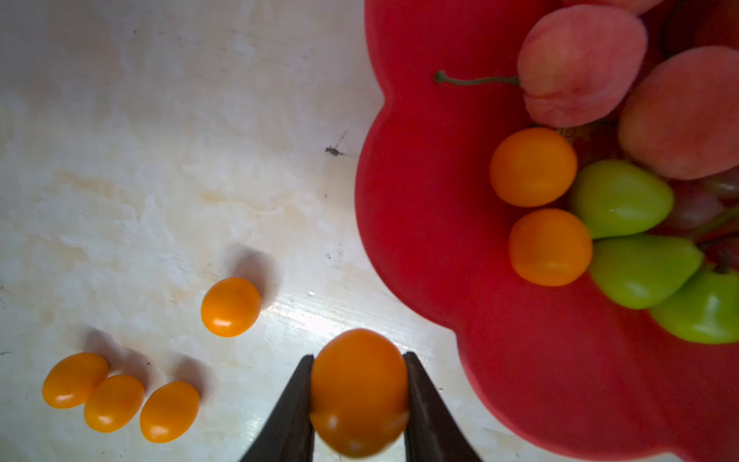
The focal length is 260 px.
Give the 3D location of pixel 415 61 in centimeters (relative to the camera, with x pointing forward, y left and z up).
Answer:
(10.5, -2.2, 6.0)

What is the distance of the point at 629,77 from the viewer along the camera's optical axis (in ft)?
0.30

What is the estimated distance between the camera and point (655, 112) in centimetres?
9.7

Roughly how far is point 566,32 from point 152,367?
0.30m

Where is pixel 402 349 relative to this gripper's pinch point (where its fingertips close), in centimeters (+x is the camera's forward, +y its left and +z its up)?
(6.8, -2.7, -2.5)

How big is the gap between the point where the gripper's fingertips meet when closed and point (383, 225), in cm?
5.1

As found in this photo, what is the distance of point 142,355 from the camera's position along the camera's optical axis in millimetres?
197

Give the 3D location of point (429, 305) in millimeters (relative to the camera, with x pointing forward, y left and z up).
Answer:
(104, -28, -32)

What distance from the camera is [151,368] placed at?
197mm

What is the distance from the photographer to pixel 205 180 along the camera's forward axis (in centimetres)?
16.6

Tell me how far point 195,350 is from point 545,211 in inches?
9.20

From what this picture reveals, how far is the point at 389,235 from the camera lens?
107 mm

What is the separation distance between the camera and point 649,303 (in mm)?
108

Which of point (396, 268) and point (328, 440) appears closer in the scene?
point (328, 440)

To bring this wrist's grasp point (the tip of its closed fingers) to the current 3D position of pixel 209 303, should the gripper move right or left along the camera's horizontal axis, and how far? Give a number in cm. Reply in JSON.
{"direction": "left", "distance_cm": 8.5}

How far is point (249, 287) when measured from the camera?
15.8 centimetres

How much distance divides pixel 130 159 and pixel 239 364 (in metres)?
0.15

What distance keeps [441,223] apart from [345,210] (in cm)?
5.7

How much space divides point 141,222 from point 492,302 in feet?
0.72

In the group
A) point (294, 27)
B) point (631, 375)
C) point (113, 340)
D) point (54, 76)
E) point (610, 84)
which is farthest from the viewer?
point (113, 340)

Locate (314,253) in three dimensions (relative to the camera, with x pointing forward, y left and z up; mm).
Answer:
(162, 29, -19)

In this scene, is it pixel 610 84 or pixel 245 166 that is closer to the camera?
pixel 610 84

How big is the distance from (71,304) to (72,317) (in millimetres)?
11

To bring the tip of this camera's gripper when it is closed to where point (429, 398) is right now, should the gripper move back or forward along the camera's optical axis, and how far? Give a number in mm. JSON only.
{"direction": "back", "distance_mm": 24}

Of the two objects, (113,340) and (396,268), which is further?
(113,340)

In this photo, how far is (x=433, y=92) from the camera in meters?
0.11

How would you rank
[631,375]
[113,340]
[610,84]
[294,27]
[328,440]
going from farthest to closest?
1. [113,340]
2. [294,27]
3. [631,375]
4. [610,84]
5. [328,440]
